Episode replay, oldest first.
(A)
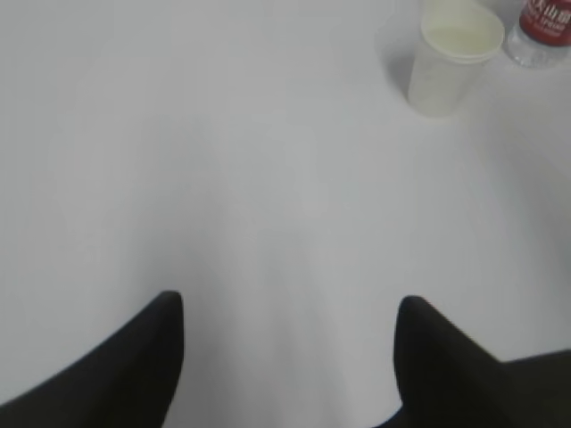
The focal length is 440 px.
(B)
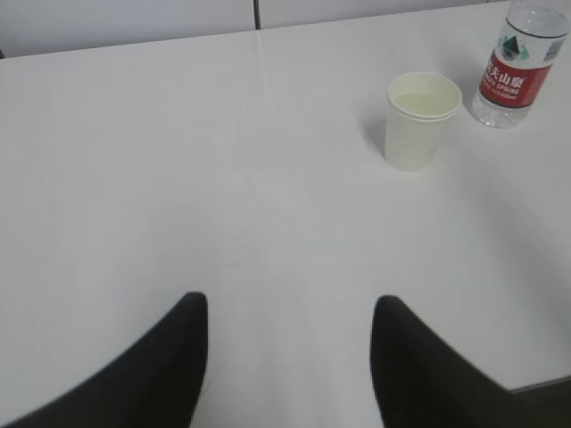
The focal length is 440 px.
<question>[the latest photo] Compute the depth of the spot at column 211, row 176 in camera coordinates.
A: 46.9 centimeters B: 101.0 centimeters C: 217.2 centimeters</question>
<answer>A</answer>
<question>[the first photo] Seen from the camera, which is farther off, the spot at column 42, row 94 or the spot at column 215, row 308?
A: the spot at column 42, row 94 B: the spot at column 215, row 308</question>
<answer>A</answer>
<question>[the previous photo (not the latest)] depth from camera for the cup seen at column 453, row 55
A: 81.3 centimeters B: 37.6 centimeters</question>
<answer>B</answer>
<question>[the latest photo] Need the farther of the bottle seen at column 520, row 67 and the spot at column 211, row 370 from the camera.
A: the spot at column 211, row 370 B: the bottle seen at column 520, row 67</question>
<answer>B</answer>
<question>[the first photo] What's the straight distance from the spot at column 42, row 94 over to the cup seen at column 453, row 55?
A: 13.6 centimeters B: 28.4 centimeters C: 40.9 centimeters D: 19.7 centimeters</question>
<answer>C</answer>
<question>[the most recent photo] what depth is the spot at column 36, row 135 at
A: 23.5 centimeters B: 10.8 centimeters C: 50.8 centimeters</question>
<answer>C</answer>
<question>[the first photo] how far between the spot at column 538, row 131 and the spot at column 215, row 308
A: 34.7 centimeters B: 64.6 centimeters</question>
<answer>A</answer>
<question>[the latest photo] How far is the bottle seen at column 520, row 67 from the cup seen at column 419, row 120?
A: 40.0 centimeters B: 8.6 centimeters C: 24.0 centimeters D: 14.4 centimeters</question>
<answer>D</answer>
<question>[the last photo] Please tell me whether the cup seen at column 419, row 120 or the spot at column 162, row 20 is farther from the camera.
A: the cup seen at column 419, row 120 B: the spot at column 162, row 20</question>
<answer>B</answer>
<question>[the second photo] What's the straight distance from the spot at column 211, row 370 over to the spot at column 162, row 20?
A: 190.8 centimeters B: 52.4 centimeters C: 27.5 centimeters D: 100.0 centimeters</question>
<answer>B</answer>
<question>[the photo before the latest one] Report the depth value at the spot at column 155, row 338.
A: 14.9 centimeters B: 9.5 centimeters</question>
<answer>B</answer>
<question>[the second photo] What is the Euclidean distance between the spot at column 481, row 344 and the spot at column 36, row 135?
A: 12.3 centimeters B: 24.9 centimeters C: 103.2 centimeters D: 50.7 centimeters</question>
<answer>D</answer>
